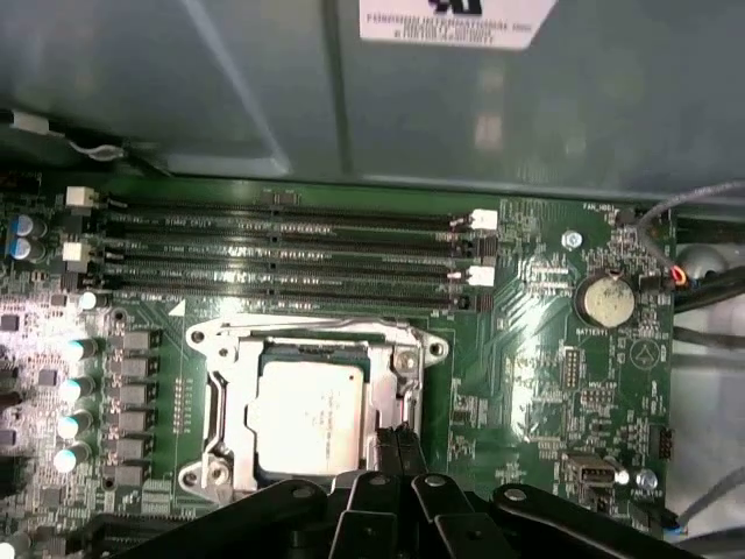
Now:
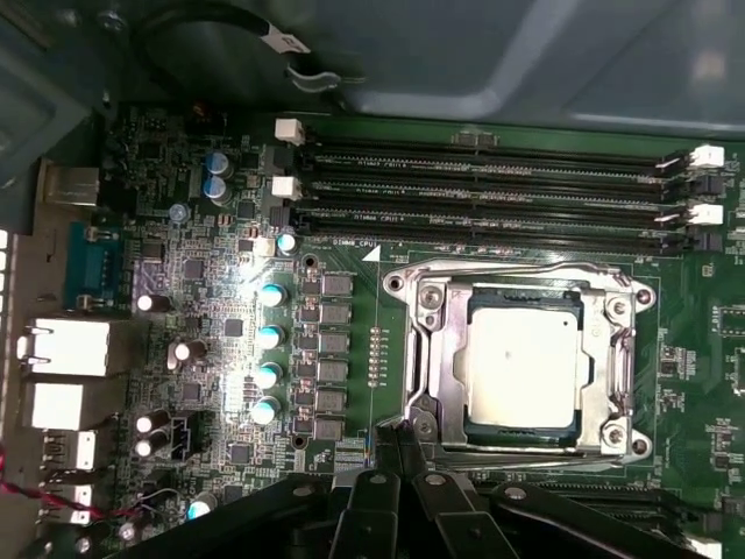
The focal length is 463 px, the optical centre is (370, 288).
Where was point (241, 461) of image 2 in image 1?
[54, 503]
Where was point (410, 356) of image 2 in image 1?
[207, 407]
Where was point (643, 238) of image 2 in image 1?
[438, 292]
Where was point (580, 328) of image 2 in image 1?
[366, 382]
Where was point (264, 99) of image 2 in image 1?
[70, 162]
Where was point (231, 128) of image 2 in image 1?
[45, 188]
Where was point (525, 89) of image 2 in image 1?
[296, 159]
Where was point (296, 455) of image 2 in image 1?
[106, 497]
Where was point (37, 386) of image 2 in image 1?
out of view
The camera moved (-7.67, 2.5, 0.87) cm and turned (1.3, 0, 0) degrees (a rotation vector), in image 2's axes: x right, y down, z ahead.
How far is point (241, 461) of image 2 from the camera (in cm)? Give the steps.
Match in image 1: (54, 503)
Lens distortion: small
Without the rotation = (54, 503) rotated by (-1.3, 0, 0) degrees = (51, 516)
Disparity in x = 51 − 241 = -190 px
Pixels from centre = 51 − 370 = -319 px
Depth = (focal length × move right − pixels from centre × move ahead) ÷ disparity = (463 × (-7.67) − (-319) × 0.87) ÷ (-190) = (-3551.21 − (-277.53)) ÷ (-190) = -3273.68 ÷ (-190) = 17.2 cm
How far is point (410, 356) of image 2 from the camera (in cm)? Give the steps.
Match in image 1: (207, 407)
Lens distortion: small
Without the rotation = (207, 407) rotated by (-1.3, 0, 0) degrees = (206, 418)
Disparity in x = 206 − 410 = -204 px
Pixels from centre = 206 − 370 = -164 px
Depth = (focal length × move right − pixels from centre × move ahead) ÷ disparity = (463 × (-7.67) − (-164) × 0.87) ÷ (-204) = (-3551.21 − (-142.68)) ÷ (-204) = -3408.53 ÷ (-204) = 16.7 cm
